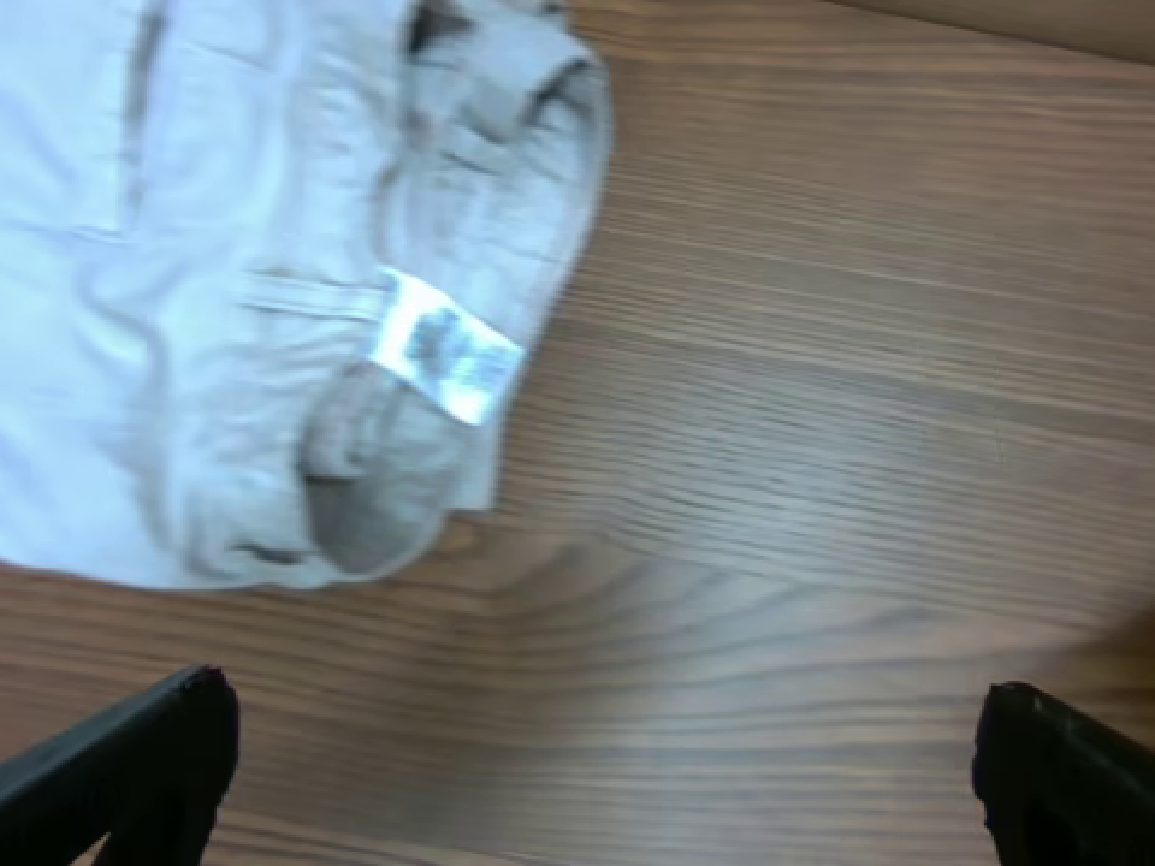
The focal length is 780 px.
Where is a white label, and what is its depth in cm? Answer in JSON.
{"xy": [441, 350], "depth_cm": 29.3}
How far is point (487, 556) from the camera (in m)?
0.31
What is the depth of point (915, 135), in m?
0.34
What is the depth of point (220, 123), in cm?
26.8
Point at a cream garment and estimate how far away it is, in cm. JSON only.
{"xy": [145, 176], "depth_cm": 26.6}
